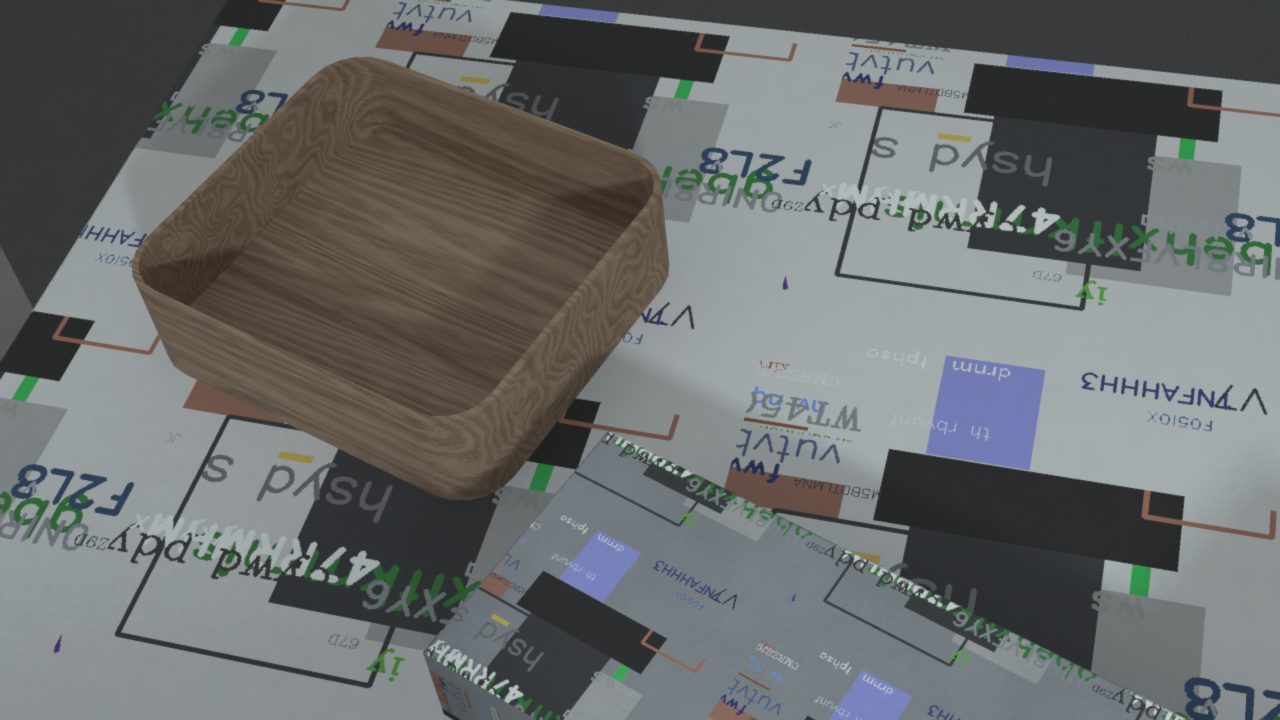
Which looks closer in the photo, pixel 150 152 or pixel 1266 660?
pixel 1266 660

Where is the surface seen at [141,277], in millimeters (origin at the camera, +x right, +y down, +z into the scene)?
(-149, -25, 533)

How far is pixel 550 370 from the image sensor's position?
512 millimetres

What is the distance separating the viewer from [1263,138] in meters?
0.58

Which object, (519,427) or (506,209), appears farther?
(506,209)

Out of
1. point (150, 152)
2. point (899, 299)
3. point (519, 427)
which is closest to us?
point (519, 427)

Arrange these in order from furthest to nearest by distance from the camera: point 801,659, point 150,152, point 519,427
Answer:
1. point 150,152
2. point 519,427
3. point 801,659

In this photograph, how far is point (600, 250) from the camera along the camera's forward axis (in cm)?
56.8

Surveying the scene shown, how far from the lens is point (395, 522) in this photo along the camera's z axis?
0.51 meters

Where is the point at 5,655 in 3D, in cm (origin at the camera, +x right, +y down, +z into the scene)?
(-17.5, 8.2, 49.2)

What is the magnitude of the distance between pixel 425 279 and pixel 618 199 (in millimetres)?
66

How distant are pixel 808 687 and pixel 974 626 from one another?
0.144ft

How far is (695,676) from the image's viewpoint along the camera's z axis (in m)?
0.43

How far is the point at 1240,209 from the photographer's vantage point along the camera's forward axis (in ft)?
1.84

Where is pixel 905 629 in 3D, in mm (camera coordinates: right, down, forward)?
(65, 66, 436)

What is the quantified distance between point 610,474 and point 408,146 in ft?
0.60

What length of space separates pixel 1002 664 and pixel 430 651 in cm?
14.0

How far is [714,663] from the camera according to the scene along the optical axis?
17.10 inches

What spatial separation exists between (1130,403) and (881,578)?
0.378 feet

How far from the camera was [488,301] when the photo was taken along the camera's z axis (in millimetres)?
558

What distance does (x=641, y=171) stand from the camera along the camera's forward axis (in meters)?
0.55

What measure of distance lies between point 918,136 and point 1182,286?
0.10 meters

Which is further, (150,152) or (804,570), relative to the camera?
(150,152)
